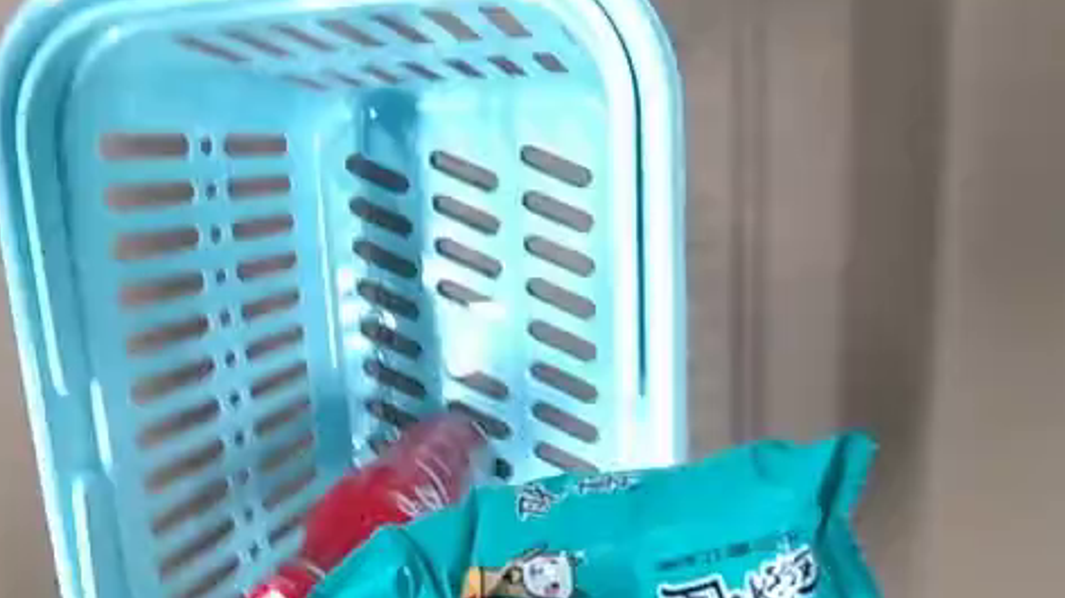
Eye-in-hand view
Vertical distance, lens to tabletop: 17.0 inches
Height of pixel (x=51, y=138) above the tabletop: 6.8 inches
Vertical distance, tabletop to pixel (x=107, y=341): 6.3 inches
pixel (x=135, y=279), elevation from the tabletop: 5.5 inches
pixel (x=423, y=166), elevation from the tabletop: 0.0 inches
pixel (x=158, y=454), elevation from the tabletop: 5.5 inches
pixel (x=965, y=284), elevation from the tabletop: 0.0 inches
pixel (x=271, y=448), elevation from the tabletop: 2.6 inches
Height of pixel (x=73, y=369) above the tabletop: 6.9 inches
